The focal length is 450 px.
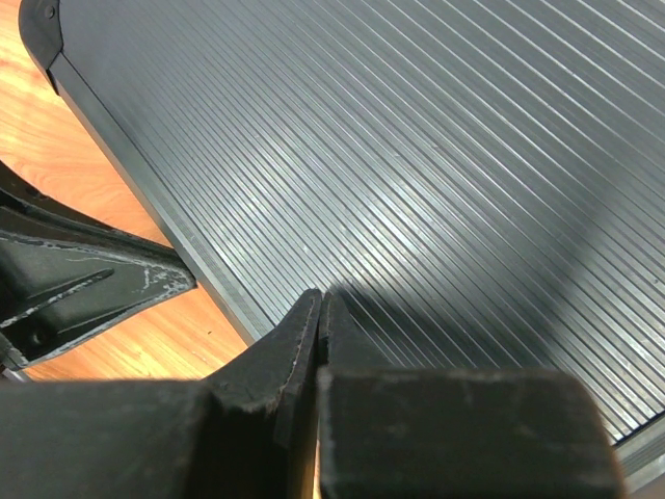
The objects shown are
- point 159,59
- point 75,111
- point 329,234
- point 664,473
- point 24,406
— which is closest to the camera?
point 24,406

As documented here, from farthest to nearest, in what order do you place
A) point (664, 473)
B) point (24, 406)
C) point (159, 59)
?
point (159, 59) > point (664, 473) > point (24, 406)

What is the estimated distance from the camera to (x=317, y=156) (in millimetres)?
153

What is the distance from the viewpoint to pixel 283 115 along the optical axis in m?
0.16

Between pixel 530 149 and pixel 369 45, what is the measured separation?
0.06 meters

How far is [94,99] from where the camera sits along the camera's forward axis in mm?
203

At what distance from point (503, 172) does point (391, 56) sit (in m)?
0.05

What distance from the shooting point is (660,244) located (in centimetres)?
11.0

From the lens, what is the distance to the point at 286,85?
15.8cm

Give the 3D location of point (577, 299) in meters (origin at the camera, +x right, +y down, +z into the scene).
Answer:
(0.066, 0.014, 0.119)

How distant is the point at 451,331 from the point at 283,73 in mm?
105

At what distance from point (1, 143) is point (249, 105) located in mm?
367

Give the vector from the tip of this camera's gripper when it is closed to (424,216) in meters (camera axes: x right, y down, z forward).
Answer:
(0.032, -0.027, -0.012)

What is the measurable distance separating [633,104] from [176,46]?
0.16m

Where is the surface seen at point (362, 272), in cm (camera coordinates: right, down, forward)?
(1.0, 0.8, 14.7)

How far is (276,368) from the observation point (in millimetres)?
83

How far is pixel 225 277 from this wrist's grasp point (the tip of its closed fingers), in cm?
4.4

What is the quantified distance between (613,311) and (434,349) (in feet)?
0.16

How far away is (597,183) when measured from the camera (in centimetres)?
11.6

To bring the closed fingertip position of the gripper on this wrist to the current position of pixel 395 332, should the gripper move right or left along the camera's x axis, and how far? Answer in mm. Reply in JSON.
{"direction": "right", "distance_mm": 23}

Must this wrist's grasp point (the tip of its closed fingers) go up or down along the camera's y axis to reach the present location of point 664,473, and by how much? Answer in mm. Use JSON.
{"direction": "down", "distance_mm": 39}

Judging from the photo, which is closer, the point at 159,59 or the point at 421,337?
the point at 421,337

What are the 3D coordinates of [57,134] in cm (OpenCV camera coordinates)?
(-22.9, -9.6, 37.3)

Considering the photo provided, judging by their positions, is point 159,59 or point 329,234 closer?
point 329,234

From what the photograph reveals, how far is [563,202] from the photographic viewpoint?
120 millimetres

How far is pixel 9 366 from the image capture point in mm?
195

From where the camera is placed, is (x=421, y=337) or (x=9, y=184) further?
(x=9, y=184)
